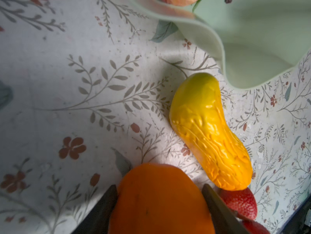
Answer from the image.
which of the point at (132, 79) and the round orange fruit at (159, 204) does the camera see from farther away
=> point at (132, 79)
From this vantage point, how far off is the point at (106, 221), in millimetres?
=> 73
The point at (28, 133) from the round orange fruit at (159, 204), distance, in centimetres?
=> 9.2
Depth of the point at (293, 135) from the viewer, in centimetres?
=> 25.0
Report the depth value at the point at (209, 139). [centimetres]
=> 9.9
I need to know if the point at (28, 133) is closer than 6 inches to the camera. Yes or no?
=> yes
